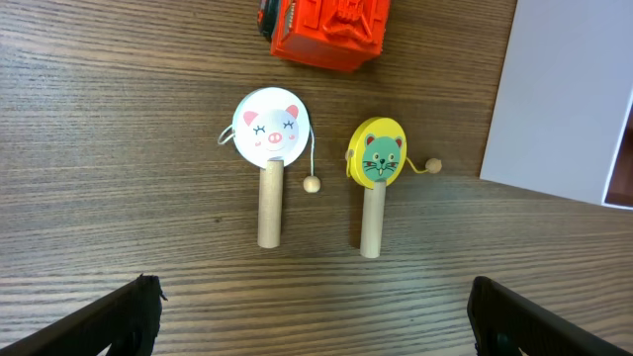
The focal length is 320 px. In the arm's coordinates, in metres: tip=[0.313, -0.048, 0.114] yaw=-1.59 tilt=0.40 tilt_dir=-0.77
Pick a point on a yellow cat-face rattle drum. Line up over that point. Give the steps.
Yellow cat-face rattle drum: at (377, 149)
Spot straight below the gripper: (264, 201)
Gap right in the image ≈ 0.075 m
Gap up in the image ≈ 0.033 m
Image right, in the arm's axes = (cos(yaw), sin(yaw)) = (cos(-1.59), sin(-1.59)) = (-0.019, -1.000)
Image up, in the arm's axes = (-sin(yaw), cos(yaw)) = (1.000, -0.019)
Move = gap right · image right + gap up · image up = 0.075 · (-0.019, -1.000) + 0.033 · (1.000, -0.019) = (0.032, -0.076) m
New position = tip + move = (0.313, -0.048) + (0.032, -0.076) = (0.345, -0.124) m
Length of the move = √(0.032² + (-0.076)²) = 0.082 m
Lined up already (within 0.02 m)? 0.082 ≥ 0.02, so no
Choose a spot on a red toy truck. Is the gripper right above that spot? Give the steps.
Red toy truck: at (323, 34)
Spot straight below the gripper: (264, 201)
Gap right in the image ≈ 0.022 m
Gap up in the image ≈ 0.091 m
Image right, in the arm's axes = (cos(yaw), sin(yaw)) = (cos(-1.59), sin(-1.59)) = (-0.019, -1.000)
Image up, in the arm's axes = (-sin(yaw), cos(yaw)) = (1.000, -0.019)
Move = gap right · image right + gap up · image up = 0.022 · (-0.019, -1.000) + 0.091 · (1.000, -0.019) = (0.091, -0.024) m
New position = tip + move = (0.313, -0.048) + (0.091, -0.024) = (0.404, -0.072) m
Length of the move = √(0.091² + (-0.024)²) = 0.094 m
Lined up (within 0.02 m)? 0.094 ≥ 0.02, so no
